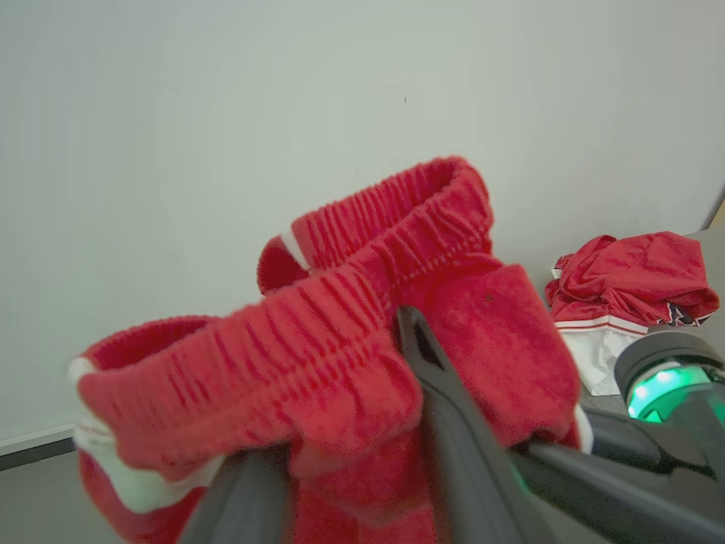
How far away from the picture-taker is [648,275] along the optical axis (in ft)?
1.62

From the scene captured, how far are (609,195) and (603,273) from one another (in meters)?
0.66

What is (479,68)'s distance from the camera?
0.68 metres

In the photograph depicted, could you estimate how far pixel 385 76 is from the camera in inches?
24.11

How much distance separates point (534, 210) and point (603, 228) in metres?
0.32

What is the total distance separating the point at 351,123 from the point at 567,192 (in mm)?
633

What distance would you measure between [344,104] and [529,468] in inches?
23.89

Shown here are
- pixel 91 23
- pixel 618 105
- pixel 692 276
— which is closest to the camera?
pixel 91 23

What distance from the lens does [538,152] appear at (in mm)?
843

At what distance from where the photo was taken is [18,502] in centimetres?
57.0

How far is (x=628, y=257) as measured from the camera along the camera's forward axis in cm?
53.2

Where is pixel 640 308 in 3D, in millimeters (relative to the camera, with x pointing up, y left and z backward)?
(-46, -351, -464)

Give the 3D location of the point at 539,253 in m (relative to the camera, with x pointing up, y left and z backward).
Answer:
(0.051, -0.488, -1.028)

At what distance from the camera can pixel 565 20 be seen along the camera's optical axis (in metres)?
0.71

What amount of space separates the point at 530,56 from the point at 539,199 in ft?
1.08

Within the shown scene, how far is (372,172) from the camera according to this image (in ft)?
2.23

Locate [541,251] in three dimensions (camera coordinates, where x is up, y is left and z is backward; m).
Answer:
(0.055, -0.496, -1.030)

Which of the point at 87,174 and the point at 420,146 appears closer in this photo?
the point at 87,174

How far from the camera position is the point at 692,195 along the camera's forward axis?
4.149 feet

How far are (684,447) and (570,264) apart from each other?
20.23 inches

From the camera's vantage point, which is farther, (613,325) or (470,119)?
(470,119)

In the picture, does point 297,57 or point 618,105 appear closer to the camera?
point 297,57

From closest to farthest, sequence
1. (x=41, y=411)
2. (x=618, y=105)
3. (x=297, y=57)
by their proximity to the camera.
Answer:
(x=297, y=57) → (x=41, y=411) → (x=618, y=105)
